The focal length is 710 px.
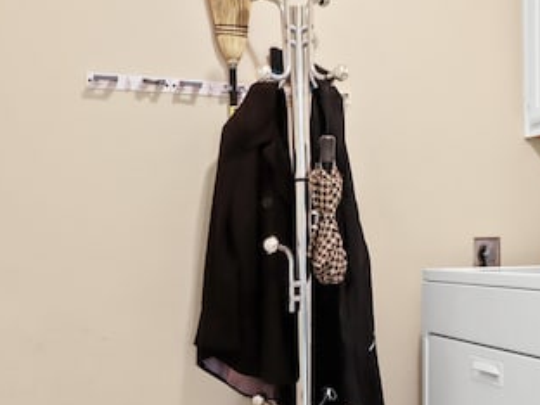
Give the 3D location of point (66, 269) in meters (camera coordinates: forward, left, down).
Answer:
(2.05, 0.56, 0.19)

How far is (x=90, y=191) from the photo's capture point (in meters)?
2.07

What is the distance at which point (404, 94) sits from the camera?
2365 mm

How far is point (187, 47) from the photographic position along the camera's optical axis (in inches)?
85.0

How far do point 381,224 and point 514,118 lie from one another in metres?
0.65

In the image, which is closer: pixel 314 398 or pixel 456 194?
pixel 314 398

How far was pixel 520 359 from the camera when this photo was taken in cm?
173

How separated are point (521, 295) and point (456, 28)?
1091 mm

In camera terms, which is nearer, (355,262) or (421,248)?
(355,262)

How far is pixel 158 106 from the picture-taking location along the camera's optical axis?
7.00ft

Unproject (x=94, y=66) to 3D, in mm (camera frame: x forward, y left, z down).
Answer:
(2086, 493, -384)

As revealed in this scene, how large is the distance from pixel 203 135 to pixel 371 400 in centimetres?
92

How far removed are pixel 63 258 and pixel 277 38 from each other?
0.92m

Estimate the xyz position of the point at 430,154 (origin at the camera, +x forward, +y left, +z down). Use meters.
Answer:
(2.38, -0.55, -0.16)

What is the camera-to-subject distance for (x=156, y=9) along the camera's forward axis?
214 centimetres

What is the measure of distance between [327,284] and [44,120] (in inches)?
35.8

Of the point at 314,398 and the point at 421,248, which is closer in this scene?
the point at 314,398

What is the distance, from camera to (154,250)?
6.94 ft

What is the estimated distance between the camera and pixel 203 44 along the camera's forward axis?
7.13 feet

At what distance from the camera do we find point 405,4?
2381 mm

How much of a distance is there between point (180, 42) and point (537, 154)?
1.32m
